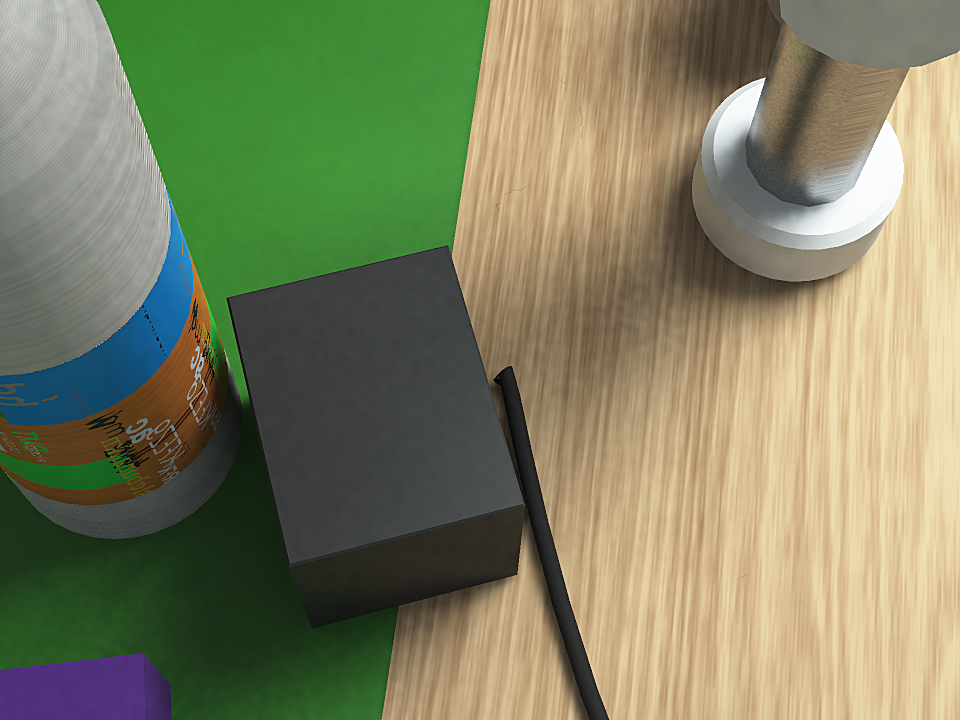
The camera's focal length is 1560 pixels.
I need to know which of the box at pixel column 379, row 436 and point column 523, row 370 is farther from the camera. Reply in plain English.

The farther one is point column 523, row 370.

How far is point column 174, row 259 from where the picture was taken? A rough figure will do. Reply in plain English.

45 centimetres, roughly.

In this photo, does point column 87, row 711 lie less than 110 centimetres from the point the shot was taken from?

Yes.

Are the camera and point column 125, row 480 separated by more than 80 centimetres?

No.

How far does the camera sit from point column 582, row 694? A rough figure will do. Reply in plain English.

Depth: 54 centimetres.

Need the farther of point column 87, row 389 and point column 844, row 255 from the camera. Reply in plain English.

Point column 844, row 255 is deeper.

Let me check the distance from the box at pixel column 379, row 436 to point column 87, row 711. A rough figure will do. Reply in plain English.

About 13 centimetres apart.

